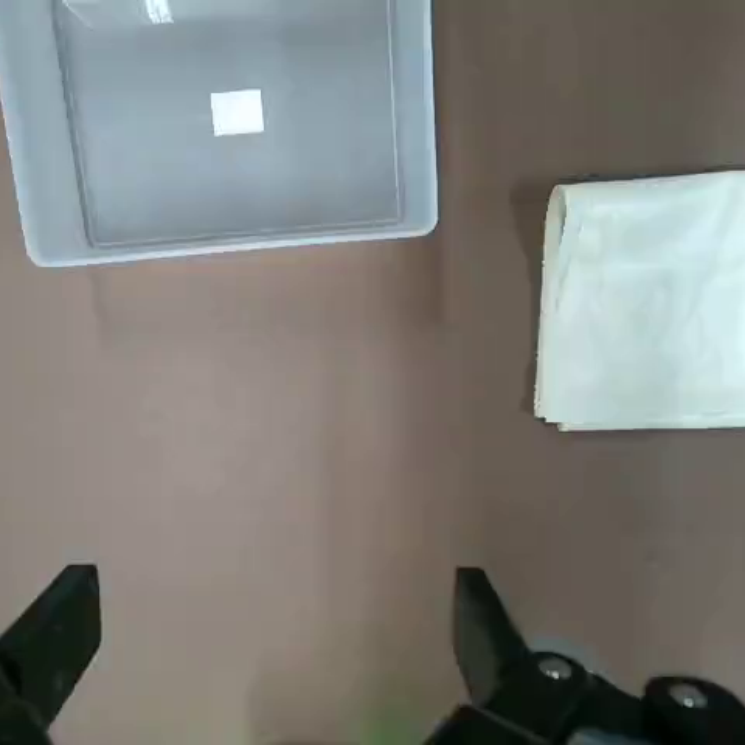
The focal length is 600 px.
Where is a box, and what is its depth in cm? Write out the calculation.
Position in the image: (33, 173)
Edges: (6, 134), (434, 119)
Size in pixels = sqrt((434 - 6)**2 + (134 - 119)**2) = 428 px
Actual size ~ 33.0 cm
Depth = focal length * actual size / size in pixels = 600 * 33.0 / 428 = 46.3 cm
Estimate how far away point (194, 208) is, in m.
0.57
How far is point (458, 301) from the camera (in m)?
0.58
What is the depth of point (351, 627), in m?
0.64
